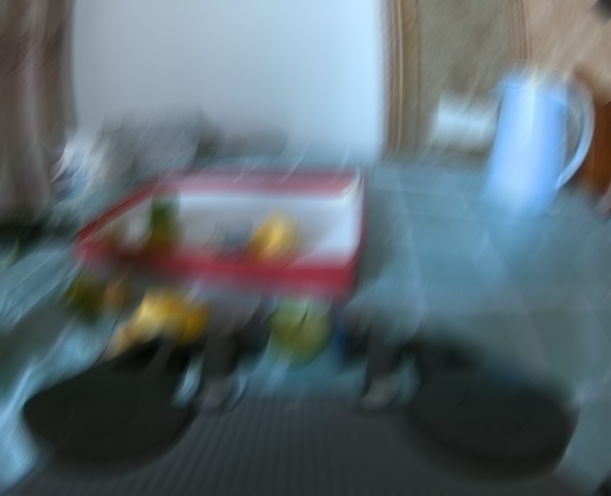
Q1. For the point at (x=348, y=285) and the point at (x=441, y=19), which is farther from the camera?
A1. The point at (x=441, y=19)

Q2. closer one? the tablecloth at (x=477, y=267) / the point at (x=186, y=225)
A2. The tablecloth at (x=477, y=267)

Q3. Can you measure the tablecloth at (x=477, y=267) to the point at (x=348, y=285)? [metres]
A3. Roughly 0.143 m

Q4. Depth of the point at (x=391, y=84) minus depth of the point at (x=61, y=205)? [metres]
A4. Roughly 0.133 m

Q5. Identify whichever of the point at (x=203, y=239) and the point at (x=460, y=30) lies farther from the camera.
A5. The point at (x=460, y=30)

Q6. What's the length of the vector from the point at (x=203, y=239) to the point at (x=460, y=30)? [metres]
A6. Roughly 0.774 m

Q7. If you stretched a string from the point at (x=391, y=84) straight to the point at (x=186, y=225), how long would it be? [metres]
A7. Roughly 0.579 m

